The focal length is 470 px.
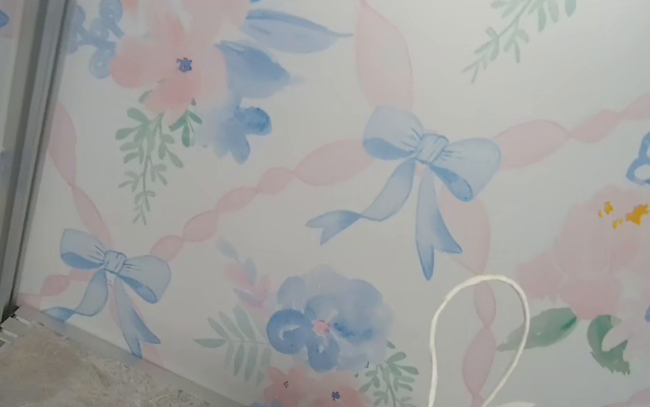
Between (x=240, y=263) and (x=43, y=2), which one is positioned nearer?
(x=43, y=2)

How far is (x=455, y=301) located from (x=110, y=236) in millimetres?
423

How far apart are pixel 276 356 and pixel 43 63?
1.350 ft

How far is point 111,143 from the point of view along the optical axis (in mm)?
515

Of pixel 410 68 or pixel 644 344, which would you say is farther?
pixel 644 344

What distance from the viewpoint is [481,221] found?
559 mm

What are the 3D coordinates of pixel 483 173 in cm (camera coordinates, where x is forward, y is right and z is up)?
(54.5, 16.3, 2.5)

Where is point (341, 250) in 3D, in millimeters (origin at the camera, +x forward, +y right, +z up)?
(561, 15, -55)

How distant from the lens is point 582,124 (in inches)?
21.12

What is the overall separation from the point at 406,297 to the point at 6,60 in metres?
0.491

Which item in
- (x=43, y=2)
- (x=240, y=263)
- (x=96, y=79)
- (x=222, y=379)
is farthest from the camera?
(x=222, y=379)

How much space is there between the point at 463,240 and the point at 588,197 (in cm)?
12.9

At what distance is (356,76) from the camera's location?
1.680ft

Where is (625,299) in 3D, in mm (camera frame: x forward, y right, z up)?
(589, 335, -108)

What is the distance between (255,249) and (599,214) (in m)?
0.374

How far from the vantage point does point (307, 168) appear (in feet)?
1.753

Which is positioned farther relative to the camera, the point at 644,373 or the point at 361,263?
the point at 644,373

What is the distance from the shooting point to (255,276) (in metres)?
0.566

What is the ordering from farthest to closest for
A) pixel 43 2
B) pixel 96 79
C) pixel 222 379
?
pixel 222 379 → pixel 96 79 → pixel 43 2

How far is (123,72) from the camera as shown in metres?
0.496

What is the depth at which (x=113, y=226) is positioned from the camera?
0.542 metres

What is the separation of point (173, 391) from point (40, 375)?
0.157 m

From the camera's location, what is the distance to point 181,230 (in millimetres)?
546
